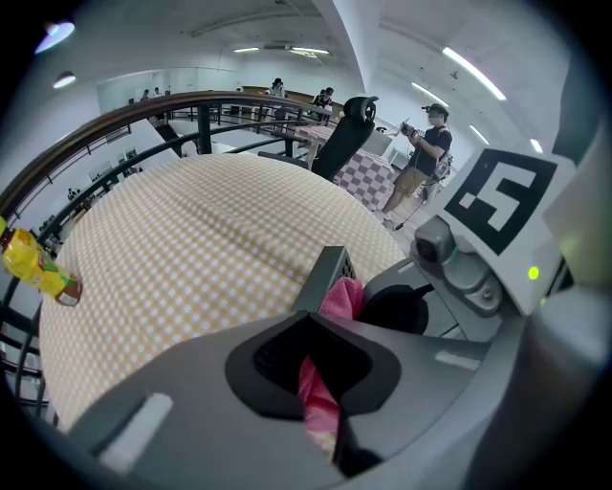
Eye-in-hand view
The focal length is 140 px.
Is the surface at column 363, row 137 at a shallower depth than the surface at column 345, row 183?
Yep.
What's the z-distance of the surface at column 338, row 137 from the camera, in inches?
33.8 inches.
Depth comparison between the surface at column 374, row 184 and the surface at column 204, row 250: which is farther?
The surface at column 374, row 184.
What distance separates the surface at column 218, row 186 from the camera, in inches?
13.9 inches.
